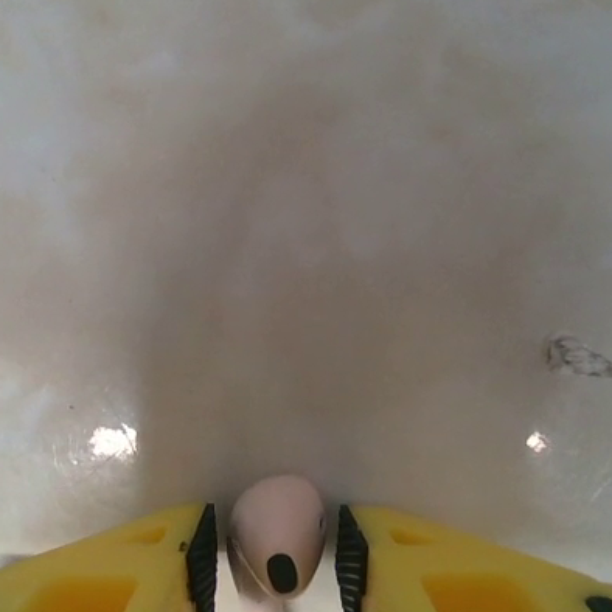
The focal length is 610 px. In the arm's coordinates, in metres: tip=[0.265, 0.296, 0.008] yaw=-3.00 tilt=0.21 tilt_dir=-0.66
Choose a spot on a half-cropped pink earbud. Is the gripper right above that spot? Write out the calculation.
Half-cropped pink earbud: at (278, 518)
Spot straight below the gripper: (280, 534)
Gap right in the image: about 0.001 m
Gap up in the image: about 0.006 m
Image right, in the arm's axes = (cos(yaw), sin(yaw)) = (cos(-3.00), sin(-3.00)) = (-0.990, -0.141)
Image up, in the arm's axes = (-sin(yaw), cos(yaw)) = (0.141, -0.990)
Move = gap right * image right + gap up * image up = 0.001 * (-0.990, -0.141) + 0.006 * (0.141, -0.990) = (0.000, -0.006) m
Target = tip + move = (0.265, 0.296) + (0.000, -0.006) = (0.265, 0.290) m
Distance to move = sqrt(0.000^2 + (-0.006)^2) = 0.006 m
Lined up (within 0.02 m)? 0.006 < 0.02, so yes
